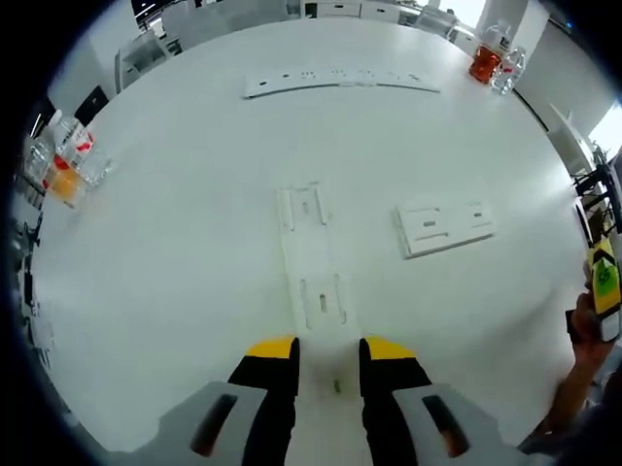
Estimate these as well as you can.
What's the camera depth reading for the surface at [434, 293]? (Unit: centimetres) Round it. Answer in a sentence.
From where the picture was taken, the surface at [434, 293] is about 14 cm away.
The surface at [248, 286] and the surface at [164, 201]: which is further from the camera? Answer in a sentence.
Of the pair the surface at [248, 286] and the surface at [164, 201], the one farther out is the surface at [164, 201].
Is the separation between the surface at [209, 217] and the camera under 9 cm?
no
Tell me how far into the scene the surface at [475, 318] sits, measured from the camera. (Unit: centimetres) Round it. Answer in a sentence.
The estimated depth of the surface at [475, 318] from the camera is 13 cm.
camera to the surface at [427, 145] distance pls
(Unit: centimetres) Round it. Answer in a sentence.
The surface at [427, 145] sits 19 cm from the camera.
What is the true 3D distance from the surface at [427, 145] to the surface at [164, 201]? (Unit: centimetres) Round it. Reply in plain English.
Straight-line distance, the surface at [427, 145] to the surface at [164, 201]: 28 cm.
need distance the surface at [475, 318] to the surface at [209, 217]
(Unit: centimetres) Round it. Answer in a sentence.
Measured in 3D, the distance from the surface at [475, 318] to the surface at [209, 217] is 24 cm.
What distance is there between the surface at [353, 298] and the surface at [248, 286]? (Unit: centimetres) Round it. Answer in a sentence.
As the crow flies, the surface at [353, 298] to the surface at [248, 286] is 8 cm.
